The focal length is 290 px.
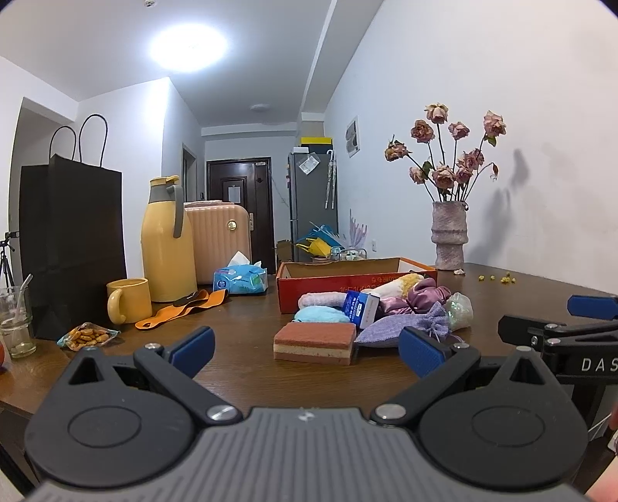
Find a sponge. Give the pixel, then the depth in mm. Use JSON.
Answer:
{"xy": [315, 342], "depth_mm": 346}

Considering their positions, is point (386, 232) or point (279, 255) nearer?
point (386, 232)

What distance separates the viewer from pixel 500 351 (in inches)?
12.37

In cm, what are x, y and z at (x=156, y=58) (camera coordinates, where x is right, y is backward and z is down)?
(-155.9, -213.6, -205.7)

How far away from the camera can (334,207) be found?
3490mm

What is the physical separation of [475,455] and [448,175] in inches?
33.74

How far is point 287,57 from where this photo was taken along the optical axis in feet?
8.448

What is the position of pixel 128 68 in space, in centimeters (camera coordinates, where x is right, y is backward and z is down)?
(-193.5, -215.0, -204.3)

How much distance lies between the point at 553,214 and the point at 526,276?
0.220 metres

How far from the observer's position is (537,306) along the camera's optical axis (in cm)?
45.9

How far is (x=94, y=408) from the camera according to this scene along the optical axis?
48 mm

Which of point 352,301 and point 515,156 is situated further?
point 515,156

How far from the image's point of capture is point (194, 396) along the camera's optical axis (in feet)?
0.212

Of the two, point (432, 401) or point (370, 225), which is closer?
point (432, 401)

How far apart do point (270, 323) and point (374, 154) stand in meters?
1.989

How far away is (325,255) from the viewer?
3.000m

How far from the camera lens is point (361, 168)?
2.498 m

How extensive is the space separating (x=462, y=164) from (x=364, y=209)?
1.711m
